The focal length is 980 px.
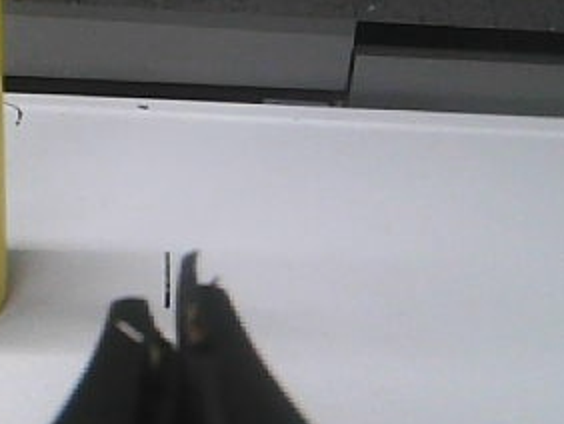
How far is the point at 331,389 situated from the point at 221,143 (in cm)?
18.4

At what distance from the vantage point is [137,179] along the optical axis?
0.484m

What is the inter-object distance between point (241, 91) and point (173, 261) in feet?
0.556

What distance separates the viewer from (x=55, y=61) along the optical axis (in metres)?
0.545

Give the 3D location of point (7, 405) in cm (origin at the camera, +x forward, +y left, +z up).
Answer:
(34.8, 9.7, -6.8)

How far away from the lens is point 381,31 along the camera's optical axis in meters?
0.562

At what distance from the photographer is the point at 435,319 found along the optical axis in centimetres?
42.1

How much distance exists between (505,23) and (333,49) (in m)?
0.092

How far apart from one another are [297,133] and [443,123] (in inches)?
3.38

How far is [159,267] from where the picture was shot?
0.427m

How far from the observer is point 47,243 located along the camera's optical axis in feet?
1.411

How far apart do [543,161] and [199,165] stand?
0.184 m

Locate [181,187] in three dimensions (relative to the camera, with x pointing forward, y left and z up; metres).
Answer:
(0.484, 0.049, 0.012)

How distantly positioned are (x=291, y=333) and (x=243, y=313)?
0.84 inches

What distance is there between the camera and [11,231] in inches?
17.12

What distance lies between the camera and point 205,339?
0.328 feet

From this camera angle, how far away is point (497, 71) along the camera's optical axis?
0.576m

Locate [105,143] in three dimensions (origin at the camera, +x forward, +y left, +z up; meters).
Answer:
(0.510, 0.092, 0.036)
